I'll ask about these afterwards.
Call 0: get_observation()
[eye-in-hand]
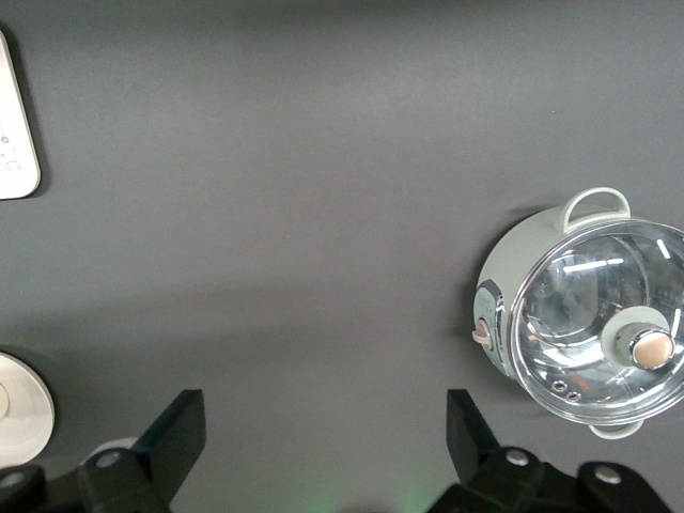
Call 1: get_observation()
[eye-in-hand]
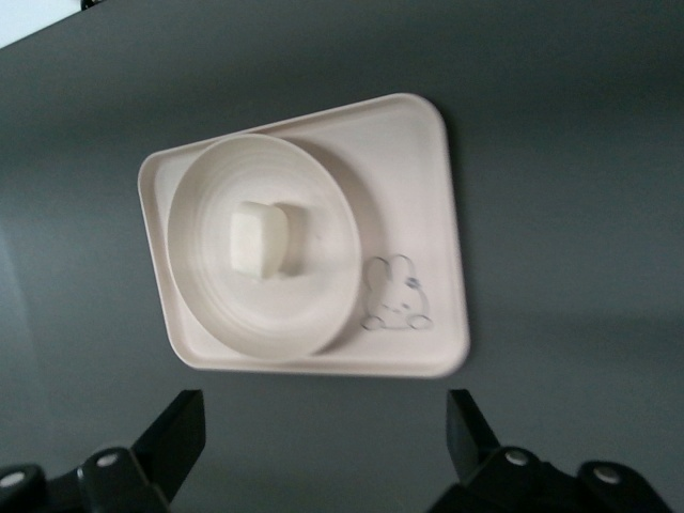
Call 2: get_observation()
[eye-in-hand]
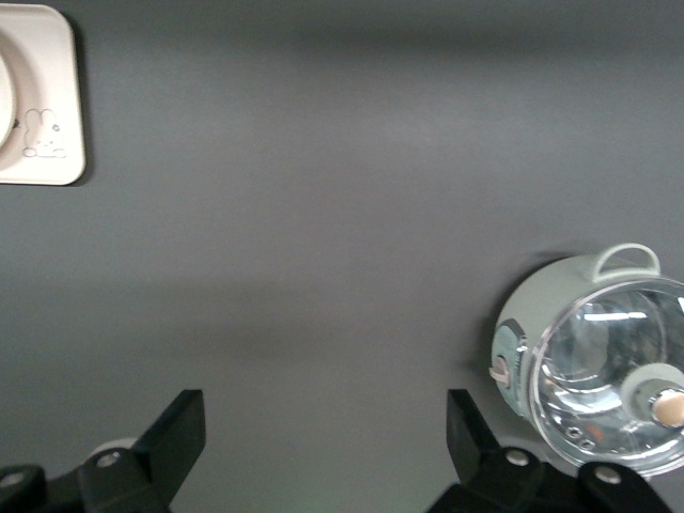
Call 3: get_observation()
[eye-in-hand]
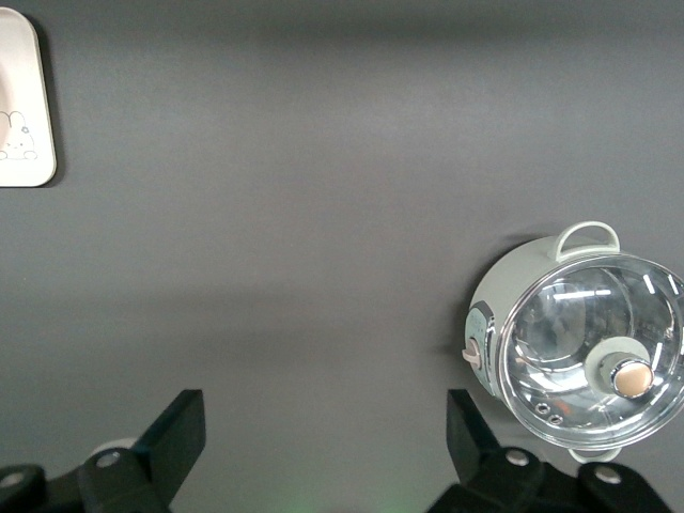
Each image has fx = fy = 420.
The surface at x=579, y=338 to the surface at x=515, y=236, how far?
My estimate is 16.1cm.

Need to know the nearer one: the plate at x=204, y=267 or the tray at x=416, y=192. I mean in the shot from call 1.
The tray is the nearer one.

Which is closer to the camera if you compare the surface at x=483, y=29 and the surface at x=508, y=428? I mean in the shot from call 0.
The nearer one is the surface at x=483, y=29.

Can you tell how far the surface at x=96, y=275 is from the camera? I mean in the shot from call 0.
It's roughly 57.8cm from the lens.

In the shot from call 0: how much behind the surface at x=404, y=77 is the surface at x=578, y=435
My estimate is 12.0cm.

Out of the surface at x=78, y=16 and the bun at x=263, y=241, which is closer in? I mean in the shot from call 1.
The bun at x=263, y=241 is closest.

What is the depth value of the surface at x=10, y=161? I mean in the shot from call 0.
53.9cm, roughly.

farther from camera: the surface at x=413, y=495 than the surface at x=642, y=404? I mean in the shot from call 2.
Yes.

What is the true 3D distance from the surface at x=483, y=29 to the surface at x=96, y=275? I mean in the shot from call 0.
60.6cm

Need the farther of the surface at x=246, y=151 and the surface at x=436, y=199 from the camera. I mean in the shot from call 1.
The surface at x=246, y=151, by depth.

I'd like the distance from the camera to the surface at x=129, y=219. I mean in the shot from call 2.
That's 56.9cm.

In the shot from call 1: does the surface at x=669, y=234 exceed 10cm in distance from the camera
Yes.

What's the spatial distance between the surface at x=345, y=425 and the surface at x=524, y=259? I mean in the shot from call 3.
Estimated: 36.2cm.

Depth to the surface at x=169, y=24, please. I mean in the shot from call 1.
Estimated at 37.6cm.

